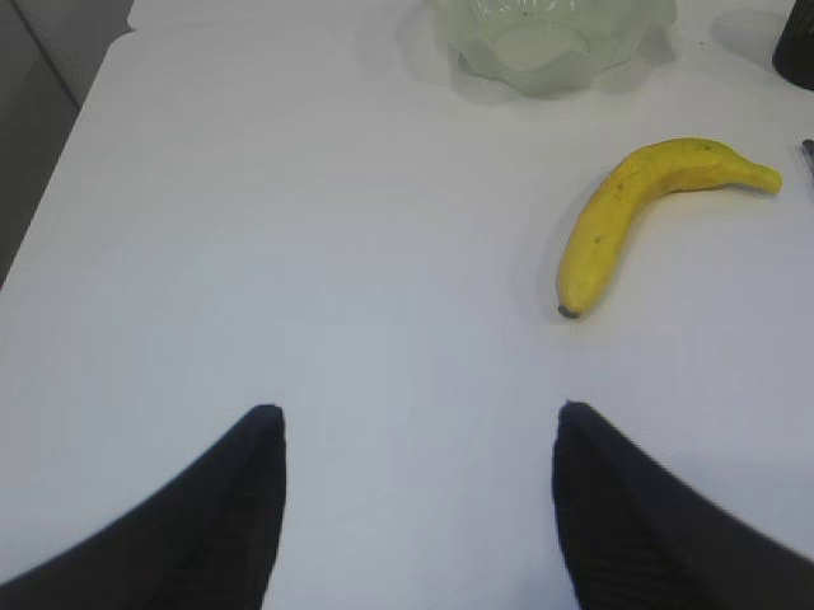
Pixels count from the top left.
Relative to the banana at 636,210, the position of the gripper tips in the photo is lower.
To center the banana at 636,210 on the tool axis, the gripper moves 0.150 meters to the right and 0.032 meters down.
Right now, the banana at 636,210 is 0.347 meters from the gripper tips.
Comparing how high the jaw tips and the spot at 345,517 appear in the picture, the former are higher.
